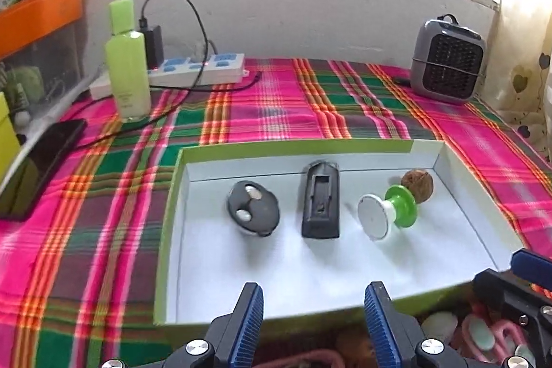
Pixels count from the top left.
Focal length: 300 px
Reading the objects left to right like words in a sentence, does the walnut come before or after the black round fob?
after
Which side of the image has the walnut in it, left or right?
right
